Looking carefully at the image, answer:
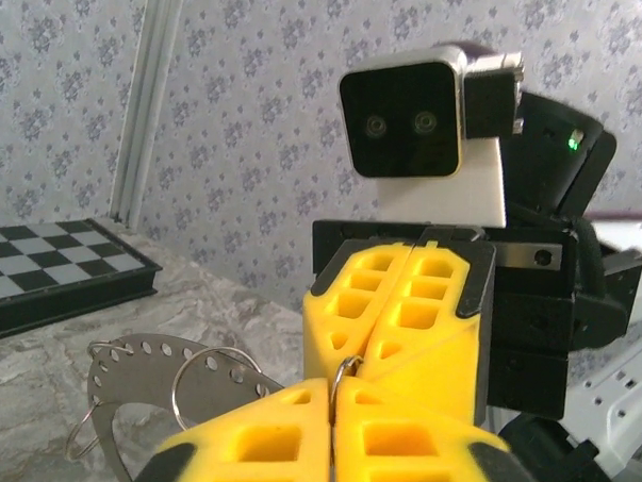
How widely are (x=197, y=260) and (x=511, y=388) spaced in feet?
2.523

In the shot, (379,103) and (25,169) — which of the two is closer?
(379,103)

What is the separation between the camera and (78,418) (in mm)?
388

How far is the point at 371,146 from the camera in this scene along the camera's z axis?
15.6cm

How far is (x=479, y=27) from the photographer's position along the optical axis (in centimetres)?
61.1

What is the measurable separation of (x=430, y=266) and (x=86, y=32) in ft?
2.417

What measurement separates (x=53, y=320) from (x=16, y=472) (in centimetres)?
20.0

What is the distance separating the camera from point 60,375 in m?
0.426

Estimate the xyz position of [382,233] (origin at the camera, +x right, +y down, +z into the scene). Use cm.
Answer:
(2.5, -0.3, 16.7)

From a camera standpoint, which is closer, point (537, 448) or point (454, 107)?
point (454, 107)

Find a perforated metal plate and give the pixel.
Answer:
(150, 367)

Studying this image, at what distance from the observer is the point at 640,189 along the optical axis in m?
0.588

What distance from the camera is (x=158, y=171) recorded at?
0.838 meters

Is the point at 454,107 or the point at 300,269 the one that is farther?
the point at 300,269

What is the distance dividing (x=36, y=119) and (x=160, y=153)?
22.6cm

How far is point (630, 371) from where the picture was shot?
353mm

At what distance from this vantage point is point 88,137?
0.734m

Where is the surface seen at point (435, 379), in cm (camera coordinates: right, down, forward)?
(2.8, 3.3, 10.0)
